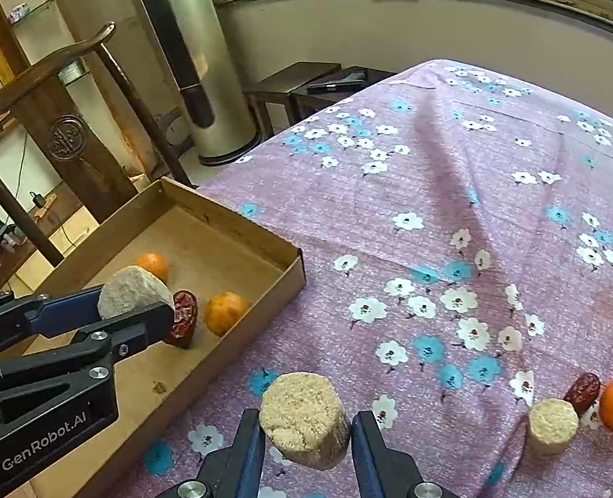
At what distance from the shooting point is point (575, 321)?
0.718 feet

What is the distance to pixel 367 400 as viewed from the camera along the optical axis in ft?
0.709

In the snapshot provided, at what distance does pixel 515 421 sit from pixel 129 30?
2.148m

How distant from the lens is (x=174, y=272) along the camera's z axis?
322mm

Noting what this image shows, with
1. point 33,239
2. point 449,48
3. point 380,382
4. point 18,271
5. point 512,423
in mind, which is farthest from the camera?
point 18,271

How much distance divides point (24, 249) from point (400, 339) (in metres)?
1.765

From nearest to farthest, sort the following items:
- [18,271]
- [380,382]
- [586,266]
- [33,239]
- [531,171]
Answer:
[380,382] → [586,266] → [531,171] → [33,239] → [18,271]

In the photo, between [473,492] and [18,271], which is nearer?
[473,492]

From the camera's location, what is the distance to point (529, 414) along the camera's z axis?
6.69 inches

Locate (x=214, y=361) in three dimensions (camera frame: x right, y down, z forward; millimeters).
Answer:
(-62, 73, 232)

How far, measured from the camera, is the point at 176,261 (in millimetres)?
330

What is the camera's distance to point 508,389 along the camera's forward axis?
0.194 meters

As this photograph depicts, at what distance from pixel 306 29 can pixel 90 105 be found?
1.121 metres

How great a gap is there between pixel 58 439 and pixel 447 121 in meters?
0.461

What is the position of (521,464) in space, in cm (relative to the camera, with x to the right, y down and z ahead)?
(12.8, 11.8, 16.1)

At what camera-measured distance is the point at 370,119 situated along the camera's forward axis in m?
0.463

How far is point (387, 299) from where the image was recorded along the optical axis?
0.872 feet

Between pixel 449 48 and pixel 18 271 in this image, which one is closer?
pixel 449 48

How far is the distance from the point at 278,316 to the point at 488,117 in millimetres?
391

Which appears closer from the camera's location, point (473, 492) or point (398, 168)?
point (473, 492)

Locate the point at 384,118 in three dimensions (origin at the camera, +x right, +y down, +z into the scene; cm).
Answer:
(10.1, -17.7, 46.3)

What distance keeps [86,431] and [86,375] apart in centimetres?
1.8

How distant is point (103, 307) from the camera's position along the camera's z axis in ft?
0.526
